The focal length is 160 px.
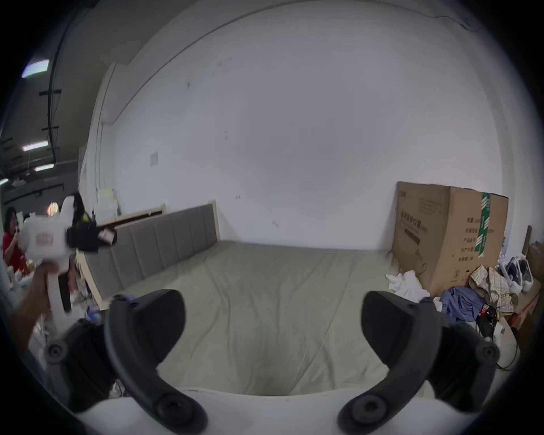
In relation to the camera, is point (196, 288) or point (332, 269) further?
point (332, 269)

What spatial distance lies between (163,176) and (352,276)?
223.8 cm

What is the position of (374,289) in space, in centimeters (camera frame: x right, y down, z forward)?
(48.5, 33.4, 61.2)

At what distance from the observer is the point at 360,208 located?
1.032 metres

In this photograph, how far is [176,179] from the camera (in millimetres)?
1631

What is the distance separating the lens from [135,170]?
6.680 feet

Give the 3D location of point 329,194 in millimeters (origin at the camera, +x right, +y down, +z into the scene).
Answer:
(410, -166, 1094)

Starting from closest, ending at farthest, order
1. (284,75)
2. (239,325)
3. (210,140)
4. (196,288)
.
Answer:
(239,325), (196,288), (284,75), (210,140)

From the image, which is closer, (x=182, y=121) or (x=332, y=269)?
(x=332, y=269)

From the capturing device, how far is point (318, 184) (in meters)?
1.109

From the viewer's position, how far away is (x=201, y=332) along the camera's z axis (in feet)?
1.493

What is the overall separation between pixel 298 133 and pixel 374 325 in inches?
48.25

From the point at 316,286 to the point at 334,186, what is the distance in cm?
69.6

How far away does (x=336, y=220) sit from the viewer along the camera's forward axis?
1114mm

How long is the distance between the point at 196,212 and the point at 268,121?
94.4 cm

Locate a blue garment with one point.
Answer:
(465, 303)

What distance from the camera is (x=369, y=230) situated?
3.392 ft

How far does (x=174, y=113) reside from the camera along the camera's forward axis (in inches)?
58.20
